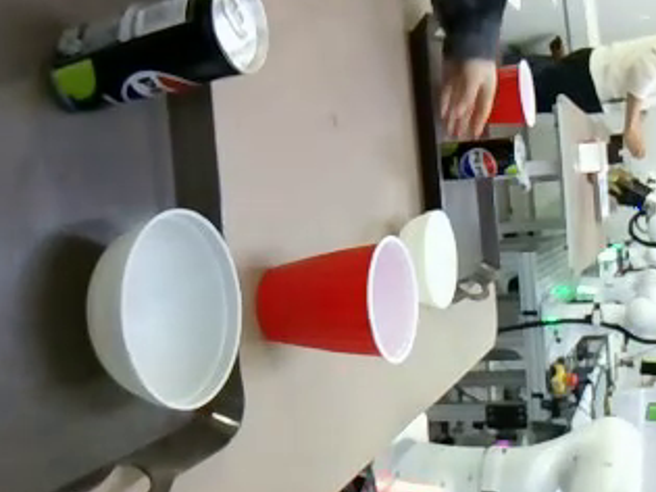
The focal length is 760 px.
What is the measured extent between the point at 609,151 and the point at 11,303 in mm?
3227

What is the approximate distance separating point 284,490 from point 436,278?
1.179 feet

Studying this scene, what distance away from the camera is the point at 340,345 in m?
0.580

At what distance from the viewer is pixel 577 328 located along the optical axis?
9.712ft

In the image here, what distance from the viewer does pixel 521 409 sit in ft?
9.458

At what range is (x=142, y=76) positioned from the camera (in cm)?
39.5

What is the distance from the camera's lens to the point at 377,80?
0.896m

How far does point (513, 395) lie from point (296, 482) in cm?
243.9

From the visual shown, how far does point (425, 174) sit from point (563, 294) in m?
2.113

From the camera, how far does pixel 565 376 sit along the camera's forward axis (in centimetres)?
281.0

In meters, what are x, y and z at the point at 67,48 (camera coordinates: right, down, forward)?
(-0.150, -0.115, 0.411)

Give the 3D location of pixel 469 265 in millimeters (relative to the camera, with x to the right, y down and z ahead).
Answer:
(215, 28, 1136)

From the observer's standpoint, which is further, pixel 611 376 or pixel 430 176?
pixel 611 376

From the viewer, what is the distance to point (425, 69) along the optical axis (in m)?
1.013

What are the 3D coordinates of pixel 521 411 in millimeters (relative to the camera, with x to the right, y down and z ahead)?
(768, 653, 2882)

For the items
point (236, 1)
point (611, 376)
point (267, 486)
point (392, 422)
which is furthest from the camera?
point (611, 376)

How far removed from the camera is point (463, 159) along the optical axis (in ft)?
3.488

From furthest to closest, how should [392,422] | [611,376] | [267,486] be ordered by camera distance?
[611,376] → [392,422] → [267,486]

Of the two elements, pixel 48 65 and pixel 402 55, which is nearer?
pixel 48 65

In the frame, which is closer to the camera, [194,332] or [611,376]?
[194,332]

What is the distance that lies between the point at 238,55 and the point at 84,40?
0.315ft

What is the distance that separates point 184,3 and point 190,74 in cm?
3.8

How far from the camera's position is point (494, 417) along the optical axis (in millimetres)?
2998
